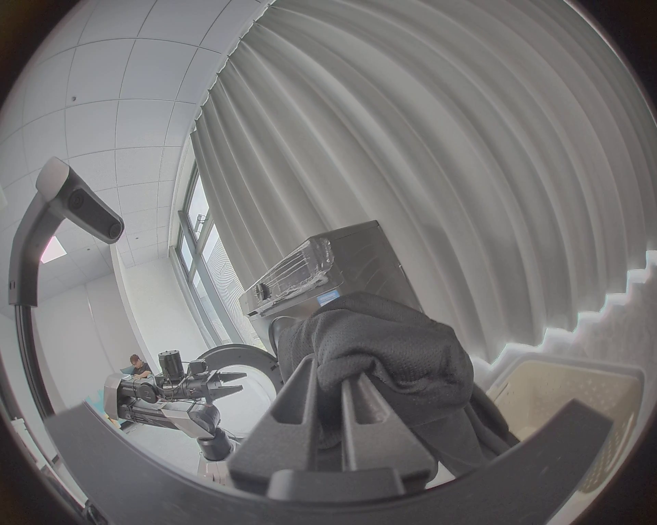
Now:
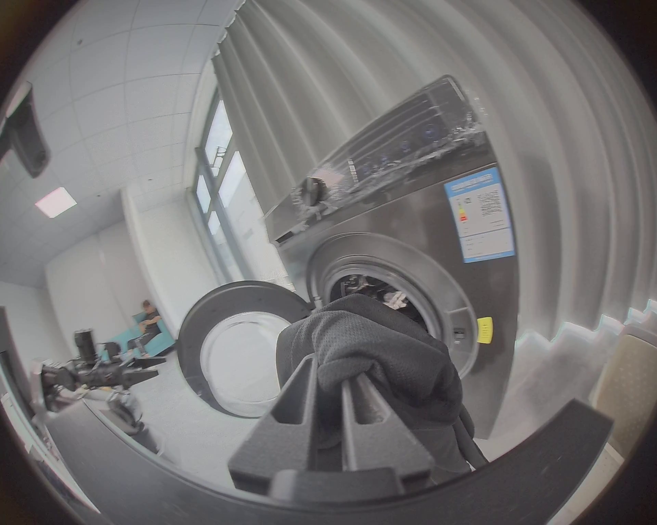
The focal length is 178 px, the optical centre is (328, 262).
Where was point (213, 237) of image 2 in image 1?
[195, 293]
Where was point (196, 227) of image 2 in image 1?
[180, 284]
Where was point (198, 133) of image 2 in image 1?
[181, 198]
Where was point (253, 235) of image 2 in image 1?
[234, 293]
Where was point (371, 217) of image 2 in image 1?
[292, 310]
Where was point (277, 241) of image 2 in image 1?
[248, 315]
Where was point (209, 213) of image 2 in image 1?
[192, 272]
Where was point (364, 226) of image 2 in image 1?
[291, 314]
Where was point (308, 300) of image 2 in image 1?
[275, 356]
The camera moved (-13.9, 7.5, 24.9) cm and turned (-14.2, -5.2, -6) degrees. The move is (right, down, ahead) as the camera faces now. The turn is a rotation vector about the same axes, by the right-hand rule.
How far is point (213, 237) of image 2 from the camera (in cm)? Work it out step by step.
Same point in image 1: (195, 293)
Lens distortion: too large to triangulate
Estimated depth ≈ 326.2 cm
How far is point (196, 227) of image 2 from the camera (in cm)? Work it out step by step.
Same point in image 1: (180, 284)
Lens distortion: too large to triangulate
Estimated depth ≈ 314.5 cm
